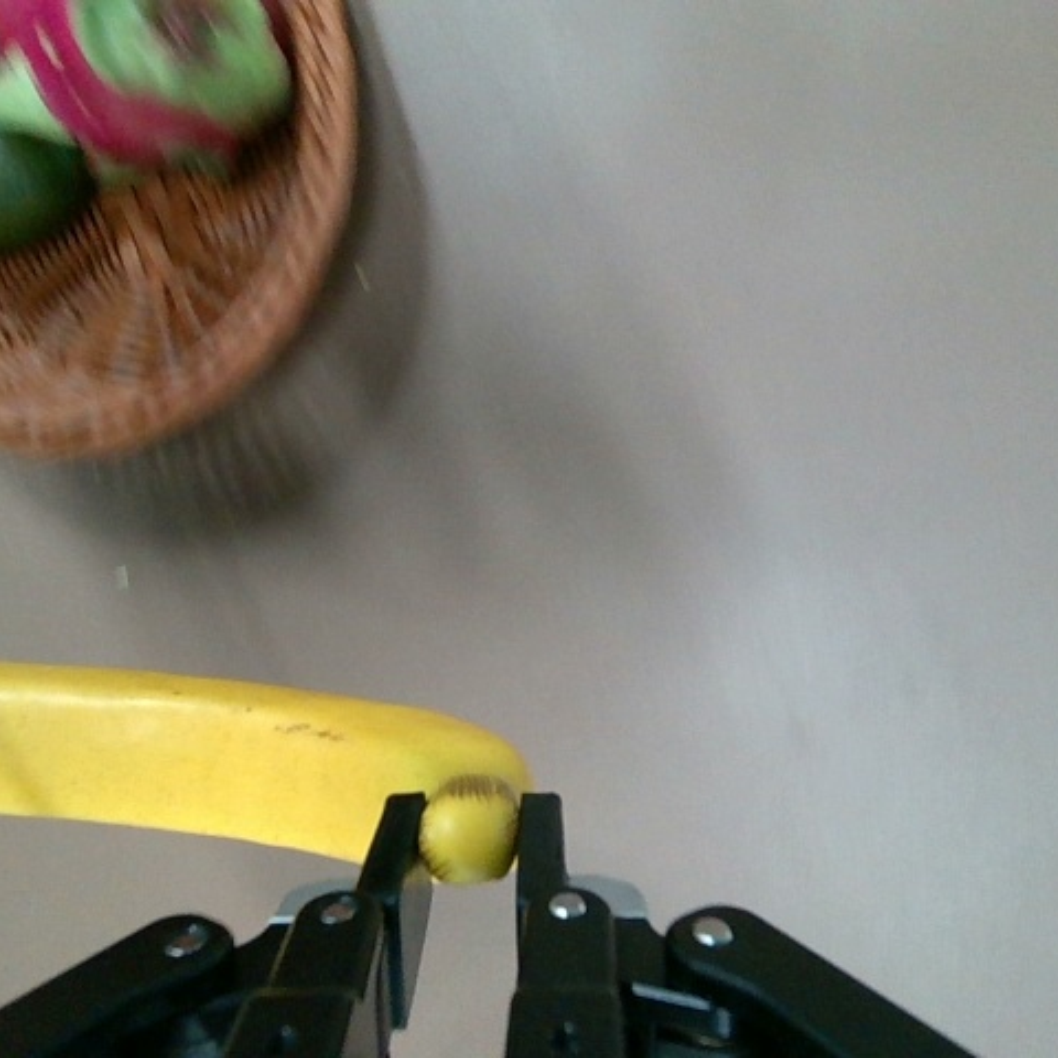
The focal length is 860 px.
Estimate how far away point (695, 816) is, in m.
0.357
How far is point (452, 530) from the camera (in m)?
0.373
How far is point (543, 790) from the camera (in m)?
0.368
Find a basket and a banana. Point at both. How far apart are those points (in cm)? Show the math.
Basket: at (150, 331), depth ~ 36.8 cm
Banana: at (150, 750), depth ~ 17.7 cm
Gap in the image plane ~ 15.8 cm
Depth gap = 36.8 - 17.7 = 19.1 cm
Distance = sqrt(gap in the image plane**2 + depth gap**2) = sqrt(15.8**2 + 19.1**2) = 24.8 cm
